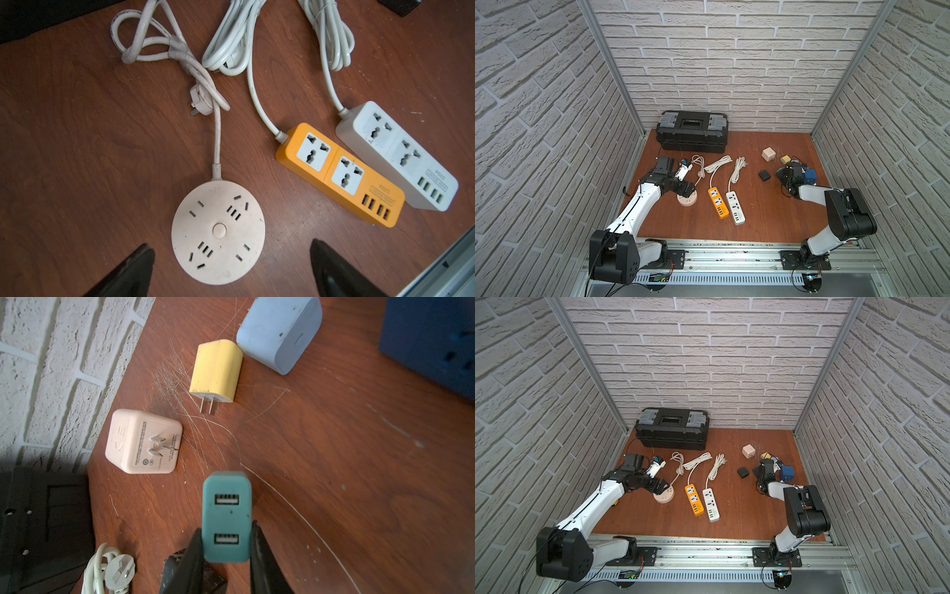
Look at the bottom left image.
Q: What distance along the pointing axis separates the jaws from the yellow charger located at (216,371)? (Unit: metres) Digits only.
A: 0.085
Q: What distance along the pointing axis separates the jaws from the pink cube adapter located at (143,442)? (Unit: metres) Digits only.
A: 0.079
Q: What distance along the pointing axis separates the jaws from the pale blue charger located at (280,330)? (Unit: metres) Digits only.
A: 0.060
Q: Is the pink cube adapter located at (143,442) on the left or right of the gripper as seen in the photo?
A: left
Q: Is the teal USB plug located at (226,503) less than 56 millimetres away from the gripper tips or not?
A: yes
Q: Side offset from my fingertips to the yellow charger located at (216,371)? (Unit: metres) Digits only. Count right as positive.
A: -0.013
